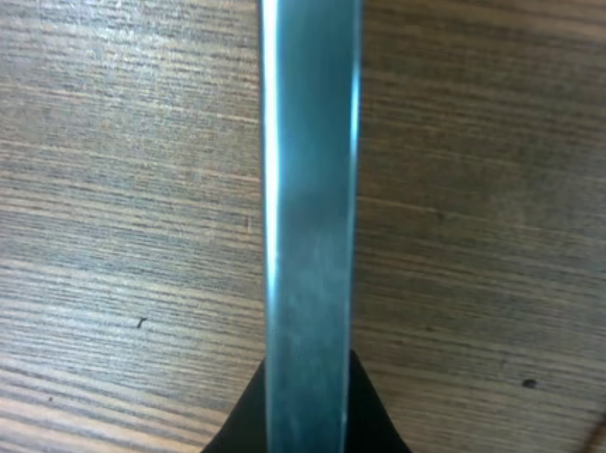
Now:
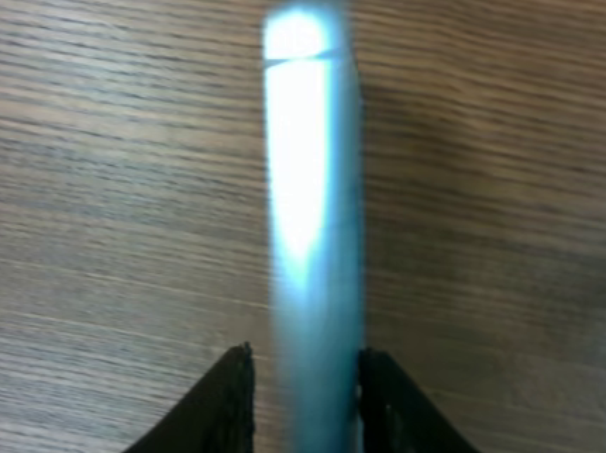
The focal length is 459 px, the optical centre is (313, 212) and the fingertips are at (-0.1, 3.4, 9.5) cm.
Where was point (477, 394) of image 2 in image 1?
[484, 214]
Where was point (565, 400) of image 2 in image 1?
[583, 218]
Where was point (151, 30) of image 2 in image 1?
out of view
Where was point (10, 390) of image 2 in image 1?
out of view
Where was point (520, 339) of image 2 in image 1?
[536, 150]
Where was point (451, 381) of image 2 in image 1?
[454, 200]
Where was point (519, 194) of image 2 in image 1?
out of view
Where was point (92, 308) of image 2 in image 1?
[62, 131]
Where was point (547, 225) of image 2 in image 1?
[579, 10]
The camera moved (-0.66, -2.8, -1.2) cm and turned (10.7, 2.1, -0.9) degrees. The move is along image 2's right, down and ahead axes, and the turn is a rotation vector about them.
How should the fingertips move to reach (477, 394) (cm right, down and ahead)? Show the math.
Same point in image 1: (484, 214)
Lens distortion: small
Corrected for the turn = (484, 214) rotated by (-10.7, -2.1, 0.9) degrees = (467, 303)
Shift in y = 303 − 394 = -91 px
Pixels from centre = 303 − 212 = 91 px
Depth = (focal length × move down − pixels from centre × move ahead) ÷ shift = (459 × (-2.8) − 91 × (-1.2)) ÷ (-91) = (-1285.2 − (-109.2)) ÷ (-91) = -1176 ÷ (-91) = 12.9 cm
Right of the camera = (x − centre x) × depth ÷ focal length = (477 − 313) × 12.9 ÷ 459 = 4.6 cm
Down from the camera = (y − centre y) × depth ÷ focal length = (394 − 212) × 12.9 ÷ 459 = 5.1 cm
From the fingertips = (right, down, depth) − fingertips = (4.6, 5.1, 12.9) − (-0.1, 3.4, 9.5) = (4.7, 1.7, 3.4) cm
Between the fingers? no
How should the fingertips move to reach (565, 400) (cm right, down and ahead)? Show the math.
Same point in image 1: (583, 218)
Lens distortion: small
Corrected for the turn = (583, 218) rotated by (-10.7, -2.1, 0.9) degrees = (565, 308)
Shift in y = 308 − 400 = -92 px
Pixels from centre = 308 − 212 = 96 px
Depth = (focal length × move down − pixels from centre × move ahead) ÷ shift = (459 × (-2.8) − 96 × (-1.2)) ÷ (-92) = (-1285.2 − (-115.2)) ÷ (-92) = -1170 ÷ (-92) = 12.7 cm
Right of the camera = (x − centre x) × depth ÷ focal length = (565 − 313) × 12.7 ÷ 459 = 7.0 cm
Down from the camera = (y − centre y) × depth ÷ focal length = (400 − 212) × 12.7 ÷ 459 = 5.2 cm
From the fingertips = (right, down, depth) − fingertips = (7.0, 5.2, 12.7) − (-0.1, 3.4, 9.5) = (7.1, 1.8, 3.2) cm
Between the fingers? no
